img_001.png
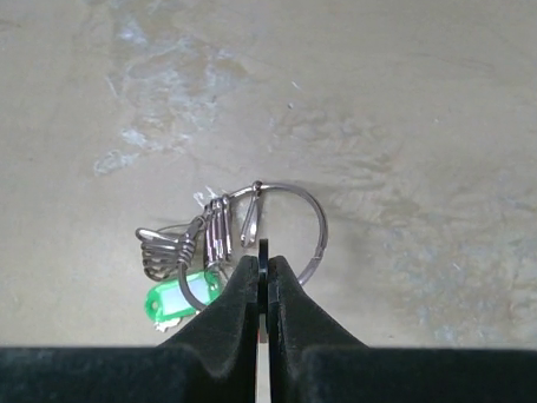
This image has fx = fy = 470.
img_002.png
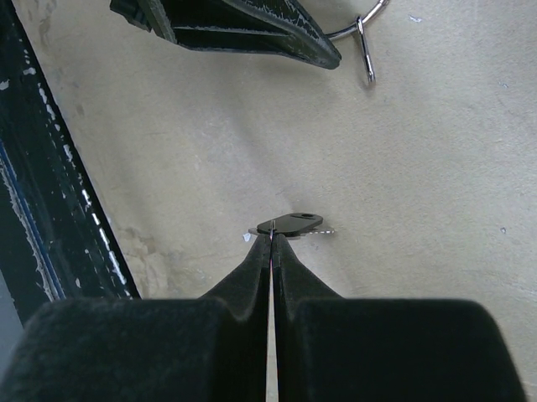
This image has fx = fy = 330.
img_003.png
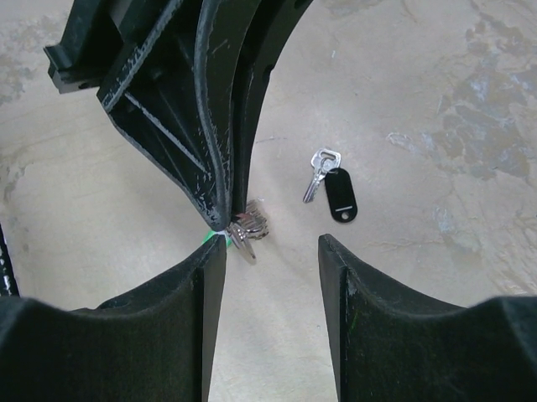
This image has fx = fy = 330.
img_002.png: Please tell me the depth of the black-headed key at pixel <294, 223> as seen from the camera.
Somewhere near 16.7 cm.
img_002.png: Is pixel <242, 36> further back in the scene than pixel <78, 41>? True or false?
False.
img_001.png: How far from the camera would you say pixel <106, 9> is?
It's roughly 32.0 cm from the lens.
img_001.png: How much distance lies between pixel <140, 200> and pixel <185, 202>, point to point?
It comes to 3.0 cm.
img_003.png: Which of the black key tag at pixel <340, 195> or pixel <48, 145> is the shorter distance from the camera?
The black key tag at pixel <340, 195>.
